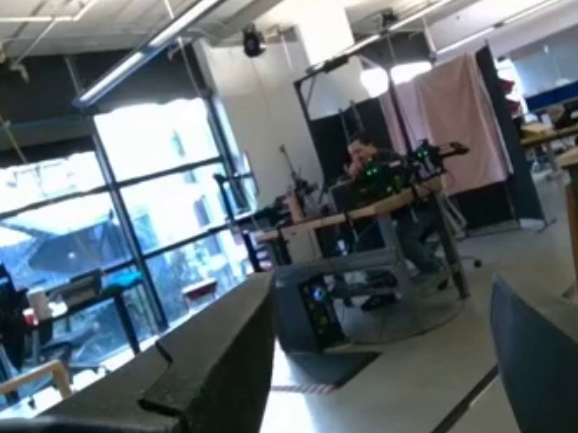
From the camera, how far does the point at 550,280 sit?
3.31 metres

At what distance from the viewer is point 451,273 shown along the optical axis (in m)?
3.72

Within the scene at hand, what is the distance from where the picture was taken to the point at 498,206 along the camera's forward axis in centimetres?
501.8

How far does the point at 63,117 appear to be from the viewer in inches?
195.34

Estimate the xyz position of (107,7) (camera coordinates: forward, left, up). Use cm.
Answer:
(441.3, 134.8, 156.8)

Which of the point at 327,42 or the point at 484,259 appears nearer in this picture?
the point at 484,259

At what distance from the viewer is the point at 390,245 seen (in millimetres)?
3583

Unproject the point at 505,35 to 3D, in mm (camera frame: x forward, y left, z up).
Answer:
(4921, -1944, 1623)

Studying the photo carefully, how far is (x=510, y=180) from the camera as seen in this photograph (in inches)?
192.74

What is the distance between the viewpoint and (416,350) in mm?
3039

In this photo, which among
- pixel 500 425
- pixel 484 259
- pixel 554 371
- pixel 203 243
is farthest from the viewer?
pixel 203 243

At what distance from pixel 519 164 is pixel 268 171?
2241 mm

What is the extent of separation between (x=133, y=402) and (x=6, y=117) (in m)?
5.22

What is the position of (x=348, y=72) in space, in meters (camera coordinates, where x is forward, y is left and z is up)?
(4.675, -0.498, 1.188)

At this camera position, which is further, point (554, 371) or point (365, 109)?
point (365, 109)

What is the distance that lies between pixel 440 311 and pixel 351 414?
46.87 inches

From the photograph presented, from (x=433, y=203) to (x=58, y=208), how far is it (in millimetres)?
2937

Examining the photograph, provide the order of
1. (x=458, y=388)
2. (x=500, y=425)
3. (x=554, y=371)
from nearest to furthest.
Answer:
(x=554, y=371) → (x=500, y=425) → (x=458, y=388)

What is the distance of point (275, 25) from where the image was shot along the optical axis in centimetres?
534.5

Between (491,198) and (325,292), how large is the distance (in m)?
2.13

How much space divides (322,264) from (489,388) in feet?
4.90

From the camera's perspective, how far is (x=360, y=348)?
132.67 inches

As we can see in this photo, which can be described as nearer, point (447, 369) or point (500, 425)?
point (500, 425)
